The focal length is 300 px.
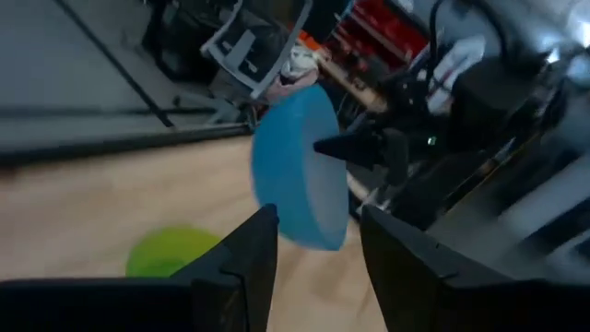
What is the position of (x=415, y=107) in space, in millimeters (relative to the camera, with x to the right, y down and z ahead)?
(134, -70, 340)

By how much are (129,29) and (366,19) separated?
2567 mm

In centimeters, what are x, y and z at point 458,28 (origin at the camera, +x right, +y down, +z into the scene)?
(195.7, -170.8, 359.0)

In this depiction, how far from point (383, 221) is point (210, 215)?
0.370 m

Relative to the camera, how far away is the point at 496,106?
271mm

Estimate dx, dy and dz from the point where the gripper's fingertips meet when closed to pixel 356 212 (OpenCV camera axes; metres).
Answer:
(0.122, 0.079, 0.563)

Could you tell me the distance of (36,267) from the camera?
0.839ft

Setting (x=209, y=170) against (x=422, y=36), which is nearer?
(x=209, y=170)

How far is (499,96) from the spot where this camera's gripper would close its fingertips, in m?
0.257

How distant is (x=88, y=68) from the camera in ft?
6.162

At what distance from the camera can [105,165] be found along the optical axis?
377 mm

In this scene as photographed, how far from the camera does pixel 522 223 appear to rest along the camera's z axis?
3.859 metres

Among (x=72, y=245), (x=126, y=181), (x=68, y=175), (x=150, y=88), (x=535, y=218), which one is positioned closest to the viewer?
(x=72, y=245)

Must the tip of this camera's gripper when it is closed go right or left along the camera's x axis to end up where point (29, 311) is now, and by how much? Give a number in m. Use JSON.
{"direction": "left", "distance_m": 0.041}

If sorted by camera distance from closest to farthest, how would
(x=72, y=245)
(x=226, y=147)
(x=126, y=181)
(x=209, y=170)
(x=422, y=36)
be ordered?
(x=72, y=245) → (x=126, y=181) → (x=209, y=170) → (x=226, y=147) → (x=422, y=36)

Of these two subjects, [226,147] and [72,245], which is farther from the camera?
[226,147]

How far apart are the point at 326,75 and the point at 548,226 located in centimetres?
346.9

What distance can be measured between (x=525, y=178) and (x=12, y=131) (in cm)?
501.8

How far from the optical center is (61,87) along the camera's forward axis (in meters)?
1.624

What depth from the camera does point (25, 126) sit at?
131.4 centimetres

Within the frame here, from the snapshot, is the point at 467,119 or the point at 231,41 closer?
the point at 467,119

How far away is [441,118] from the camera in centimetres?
33.9

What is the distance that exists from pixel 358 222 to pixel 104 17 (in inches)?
111.32

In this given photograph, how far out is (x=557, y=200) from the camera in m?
3.748

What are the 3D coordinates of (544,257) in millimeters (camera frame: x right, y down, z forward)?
(3046, 1097, 3641)

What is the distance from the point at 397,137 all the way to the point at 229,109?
205.3cm

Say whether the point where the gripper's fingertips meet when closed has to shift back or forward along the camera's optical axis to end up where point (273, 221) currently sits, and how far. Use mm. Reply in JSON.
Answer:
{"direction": "back", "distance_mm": 19}
